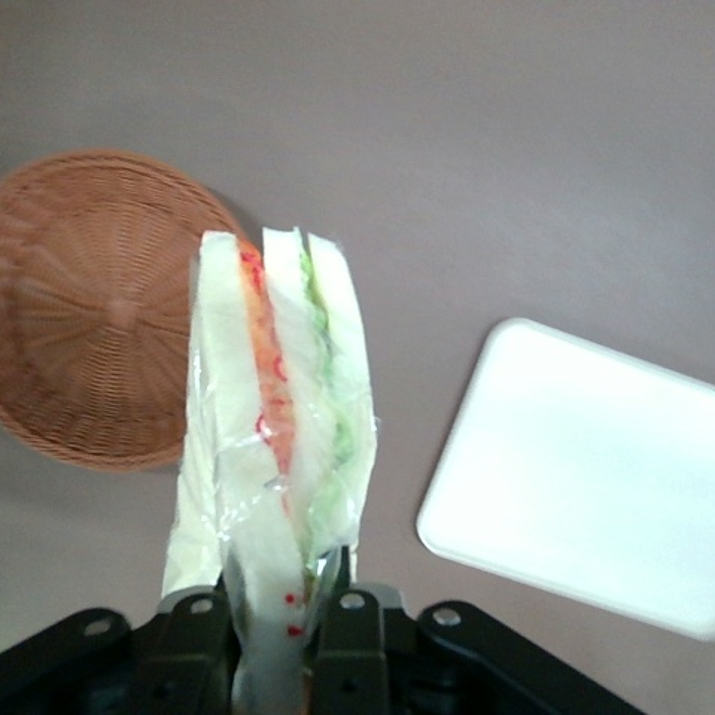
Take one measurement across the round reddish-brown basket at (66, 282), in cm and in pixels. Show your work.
True size ≈ 28.5 cm
Edge pixels: (37, 449), (121, 152)
Size in the image = sqrt((121 - 37)^2 + (449 - 152)^2) = 309 px
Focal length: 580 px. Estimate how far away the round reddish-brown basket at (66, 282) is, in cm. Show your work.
Depth = focal length * true size / size in the image = 580 * 28.5 / 309 = 53.5 cm
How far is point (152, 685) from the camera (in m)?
0.085
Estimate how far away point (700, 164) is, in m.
0.559
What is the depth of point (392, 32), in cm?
53.5
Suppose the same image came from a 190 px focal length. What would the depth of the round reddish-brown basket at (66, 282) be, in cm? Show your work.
Depth = focal length * true size / size in the image = 190 * 28.5 / 309 = 17.5 cm
